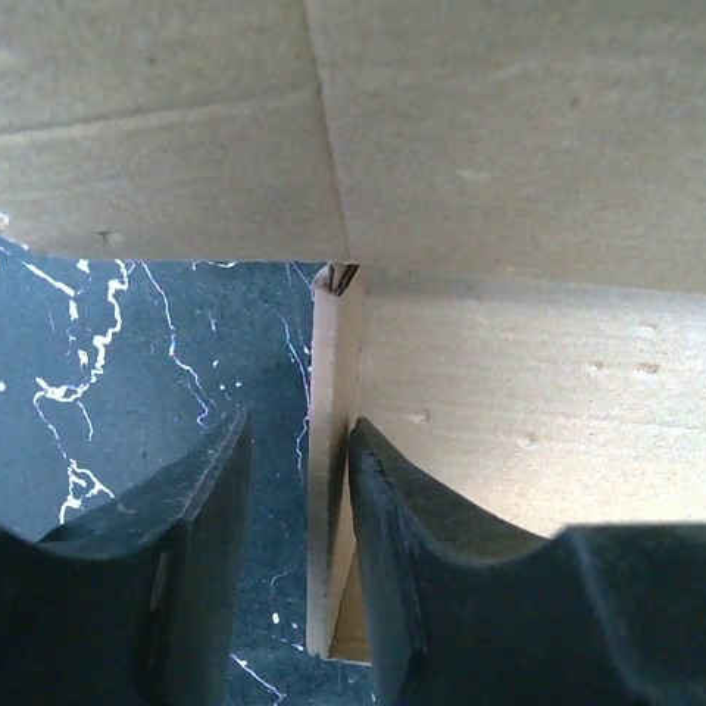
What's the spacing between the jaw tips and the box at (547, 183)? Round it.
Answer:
approx. 9 cm
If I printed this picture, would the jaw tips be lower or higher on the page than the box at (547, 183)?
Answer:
lower
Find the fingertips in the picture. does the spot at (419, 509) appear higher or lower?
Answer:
lower
